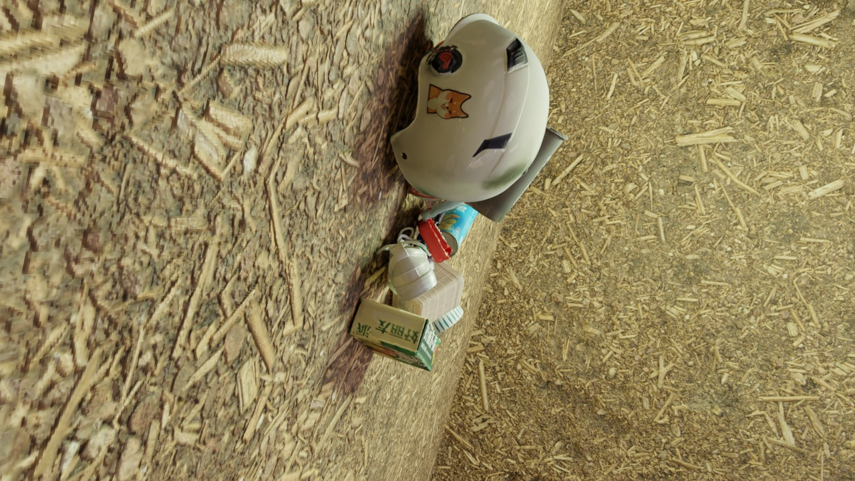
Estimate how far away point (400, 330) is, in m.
1.005
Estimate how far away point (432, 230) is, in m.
1.050
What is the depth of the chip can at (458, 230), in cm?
139.8
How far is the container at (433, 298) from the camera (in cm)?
116.3
